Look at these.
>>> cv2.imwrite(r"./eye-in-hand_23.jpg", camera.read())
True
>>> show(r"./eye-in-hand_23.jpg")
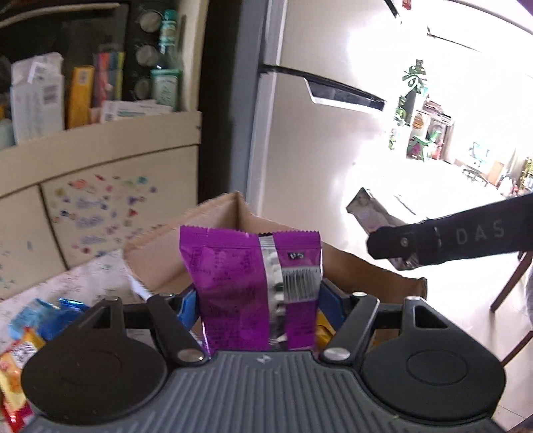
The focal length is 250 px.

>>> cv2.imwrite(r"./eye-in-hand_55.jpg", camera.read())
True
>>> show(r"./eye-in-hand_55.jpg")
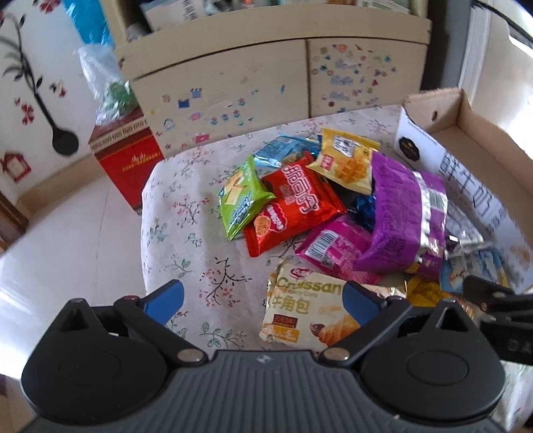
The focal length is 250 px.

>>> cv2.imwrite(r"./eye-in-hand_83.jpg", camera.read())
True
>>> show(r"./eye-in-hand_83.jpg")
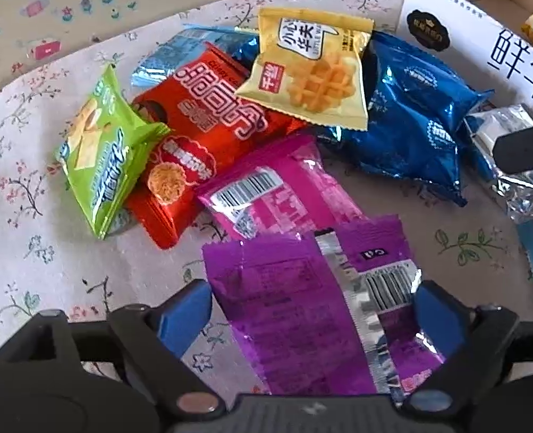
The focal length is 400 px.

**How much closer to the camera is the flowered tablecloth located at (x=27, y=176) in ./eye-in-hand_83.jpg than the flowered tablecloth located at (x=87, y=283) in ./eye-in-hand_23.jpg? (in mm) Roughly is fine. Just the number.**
57

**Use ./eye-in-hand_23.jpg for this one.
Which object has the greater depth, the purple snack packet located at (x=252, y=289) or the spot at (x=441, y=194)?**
spot at (x=441, y=194)

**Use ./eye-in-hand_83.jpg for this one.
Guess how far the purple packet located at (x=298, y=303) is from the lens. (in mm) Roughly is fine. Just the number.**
118

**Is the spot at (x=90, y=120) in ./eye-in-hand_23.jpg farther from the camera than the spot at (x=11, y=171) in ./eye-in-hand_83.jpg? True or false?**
true

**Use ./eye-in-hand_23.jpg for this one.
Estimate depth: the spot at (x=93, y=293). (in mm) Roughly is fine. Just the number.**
272

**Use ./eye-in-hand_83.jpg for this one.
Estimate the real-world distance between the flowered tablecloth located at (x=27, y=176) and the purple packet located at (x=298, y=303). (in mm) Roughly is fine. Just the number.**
208

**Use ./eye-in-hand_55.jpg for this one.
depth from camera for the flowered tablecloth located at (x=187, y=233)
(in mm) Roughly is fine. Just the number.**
283

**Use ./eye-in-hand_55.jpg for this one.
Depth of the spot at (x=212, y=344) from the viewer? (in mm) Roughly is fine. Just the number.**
205

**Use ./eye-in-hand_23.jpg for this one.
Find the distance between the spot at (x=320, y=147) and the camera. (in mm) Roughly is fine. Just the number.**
480

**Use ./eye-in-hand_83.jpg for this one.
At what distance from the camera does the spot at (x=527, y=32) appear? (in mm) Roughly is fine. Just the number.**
270

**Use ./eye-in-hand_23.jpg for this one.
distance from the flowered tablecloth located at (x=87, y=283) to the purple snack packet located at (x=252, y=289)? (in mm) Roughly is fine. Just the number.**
303

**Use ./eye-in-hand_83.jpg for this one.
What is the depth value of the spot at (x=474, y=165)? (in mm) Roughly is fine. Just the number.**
212

